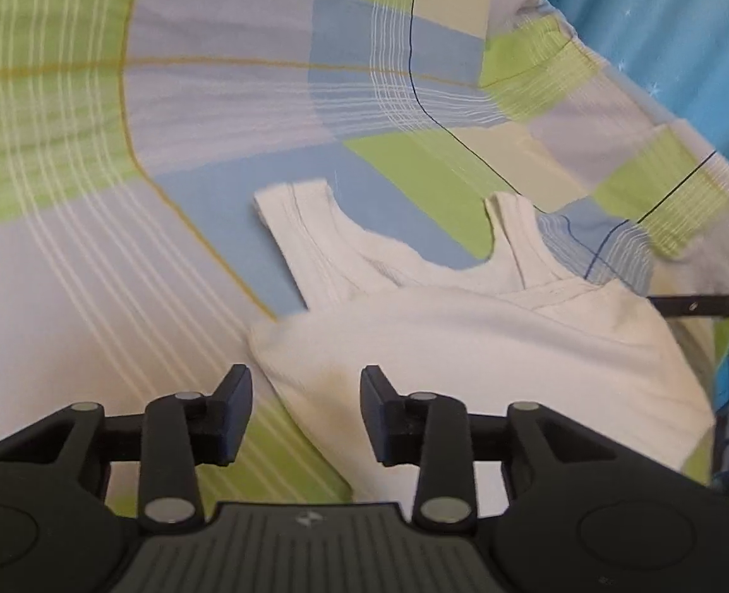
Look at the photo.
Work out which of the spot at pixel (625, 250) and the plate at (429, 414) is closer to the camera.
The camera can't see the plate from here.

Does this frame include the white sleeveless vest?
Yes

